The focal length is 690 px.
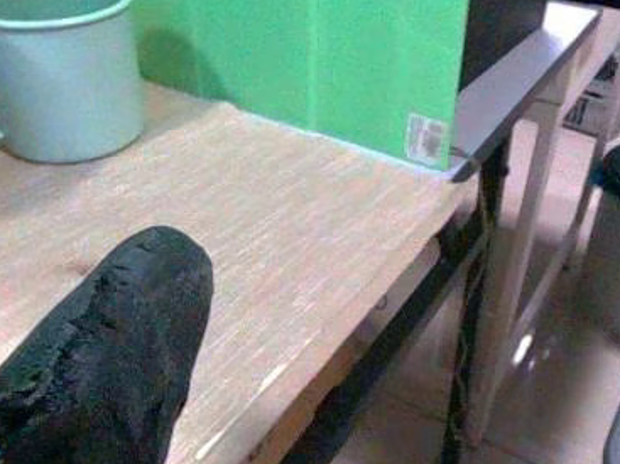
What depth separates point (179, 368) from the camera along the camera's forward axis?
0.090m

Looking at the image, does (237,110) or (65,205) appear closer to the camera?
(65,205)

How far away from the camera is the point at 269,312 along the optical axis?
0.918 ft

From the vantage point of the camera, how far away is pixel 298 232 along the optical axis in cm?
32.5

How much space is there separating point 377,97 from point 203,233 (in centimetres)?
12.0

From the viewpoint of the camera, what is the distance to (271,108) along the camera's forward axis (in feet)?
1.349

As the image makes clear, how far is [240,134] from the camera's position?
1.314ft

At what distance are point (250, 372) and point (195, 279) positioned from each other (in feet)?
0.536

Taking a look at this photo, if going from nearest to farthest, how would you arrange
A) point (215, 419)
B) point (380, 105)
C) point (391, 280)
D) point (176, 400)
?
1. point (176, 400)
2. point (215, 419)
3. point (391, 280)
4. point (380, 105)

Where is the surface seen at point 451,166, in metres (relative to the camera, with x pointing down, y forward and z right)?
(-0.036, 0.369, 0.078)

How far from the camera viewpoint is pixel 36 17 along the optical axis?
0.390m

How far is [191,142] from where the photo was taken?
391 mm

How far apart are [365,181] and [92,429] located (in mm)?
298

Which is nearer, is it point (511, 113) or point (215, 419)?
point (215, 419)

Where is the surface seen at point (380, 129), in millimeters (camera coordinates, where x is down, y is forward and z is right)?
(-57, 374, 40)

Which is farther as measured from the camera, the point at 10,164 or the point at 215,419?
the point at 10,164

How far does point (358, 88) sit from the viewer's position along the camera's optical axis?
1.212 ft

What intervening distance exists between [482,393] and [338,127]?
624 mm

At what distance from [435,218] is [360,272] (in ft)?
0.185

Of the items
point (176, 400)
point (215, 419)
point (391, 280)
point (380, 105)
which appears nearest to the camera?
point (176, 400)

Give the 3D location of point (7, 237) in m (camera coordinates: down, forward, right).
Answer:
(0.002, 0.320, -0.133)

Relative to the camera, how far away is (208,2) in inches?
15.61
